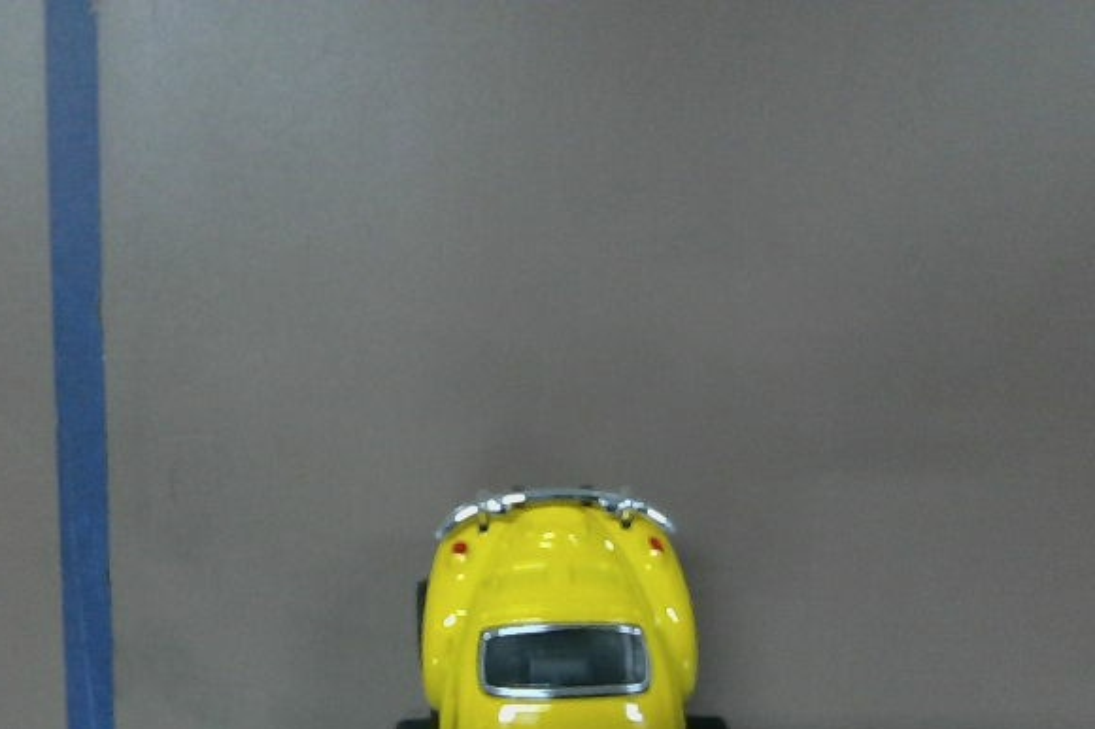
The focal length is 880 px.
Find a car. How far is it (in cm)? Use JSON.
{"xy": [555, 624], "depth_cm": 13.4}
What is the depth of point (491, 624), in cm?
13.5
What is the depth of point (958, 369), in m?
0.18
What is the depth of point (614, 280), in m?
0.17
